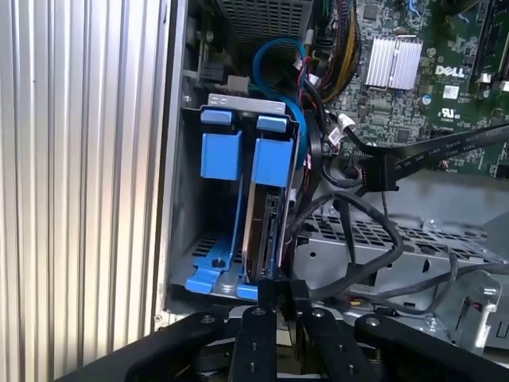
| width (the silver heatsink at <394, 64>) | 43 mm |
